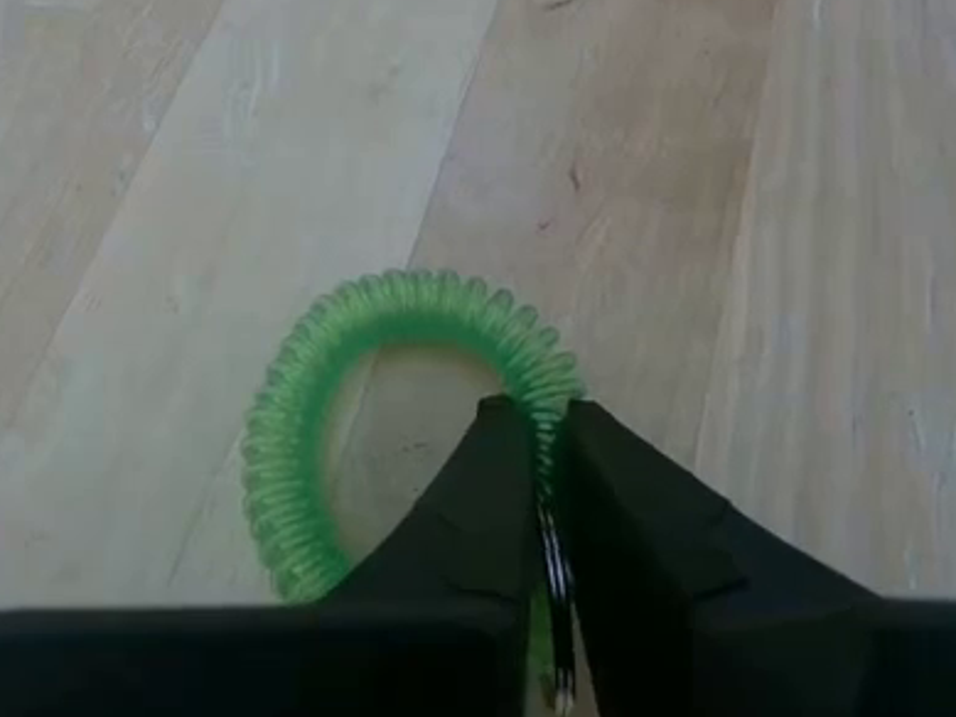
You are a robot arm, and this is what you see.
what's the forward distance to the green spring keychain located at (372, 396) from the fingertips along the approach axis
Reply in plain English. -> The remaining forward travel before the fingers are even with the green spring keychain located at (372, 396) is 8 millimetres.
